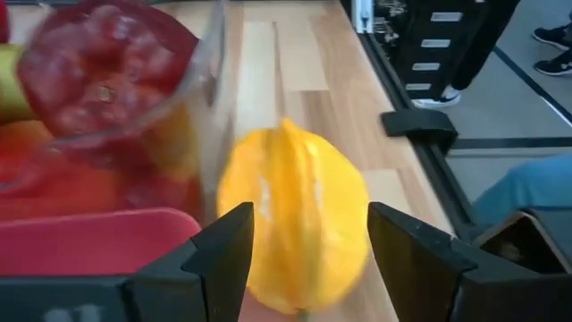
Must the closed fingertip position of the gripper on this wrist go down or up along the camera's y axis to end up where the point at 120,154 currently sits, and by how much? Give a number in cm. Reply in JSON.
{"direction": "up", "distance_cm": 2.3}

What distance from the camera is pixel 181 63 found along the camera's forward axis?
0.351ft

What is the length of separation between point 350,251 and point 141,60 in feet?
0.36

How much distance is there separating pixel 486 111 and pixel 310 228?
1849 millimetres

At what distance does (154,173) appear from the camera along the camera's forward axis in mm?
119

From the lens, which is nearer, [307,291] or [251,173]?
[307,291]

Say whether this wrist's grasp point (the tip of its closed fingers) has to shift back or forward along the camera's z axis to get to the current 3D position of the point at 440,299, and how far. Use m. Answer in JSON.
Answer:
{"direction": "back", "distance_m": 0.044}

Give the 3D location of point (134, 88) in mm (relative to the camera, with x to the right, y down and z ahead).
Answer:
(-52, -26, 98)

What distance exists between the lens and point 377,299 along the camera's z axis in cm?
15.0

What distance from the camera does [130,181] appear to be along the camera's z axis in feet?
0.39

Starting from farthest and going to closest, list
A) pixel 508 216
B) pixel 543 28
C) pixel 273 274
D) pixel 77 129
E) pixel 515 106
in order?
1. pixel 543 28
2. pixel 515 106
3. pixel 508 216
4. pixel 273 274
5. pixel 77 129

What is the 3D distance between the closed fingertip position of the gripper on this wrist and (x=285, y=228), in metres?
0.02

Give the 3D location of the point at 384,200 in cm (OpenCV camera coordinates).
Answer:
(6.4, 2.5, 19.2)

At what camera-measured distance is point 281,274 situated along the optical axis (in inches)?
4.64

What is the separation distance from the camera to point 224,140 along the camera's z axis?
8.94 inches

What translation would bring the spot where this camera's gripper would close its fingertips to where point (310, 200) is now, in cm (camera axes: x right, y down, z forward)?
(0.0, -0.3, 1.4)

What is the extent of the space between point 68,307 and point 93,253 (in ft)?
0.29

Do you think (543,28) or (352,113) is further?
(543,28)

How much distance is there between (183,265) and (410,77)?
54.3 cm

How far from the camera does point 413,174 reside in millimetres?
207

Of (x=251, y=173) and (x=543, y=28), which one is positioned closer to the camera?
(x=251, y=173)

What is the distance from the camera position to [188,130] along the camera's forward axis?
4.53 inches

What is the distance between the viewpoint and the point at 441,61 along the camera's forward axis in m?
0.49

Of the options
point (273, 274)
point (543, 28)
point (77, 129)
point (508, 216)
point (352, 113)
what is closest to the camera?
point (77, 129)

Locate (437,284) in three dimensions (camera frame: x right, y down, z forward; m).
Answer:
(0.035, 0.028, 0.066)

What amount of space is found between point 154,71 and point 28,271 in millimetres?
89

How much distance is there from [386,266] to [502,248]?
0.09 meters
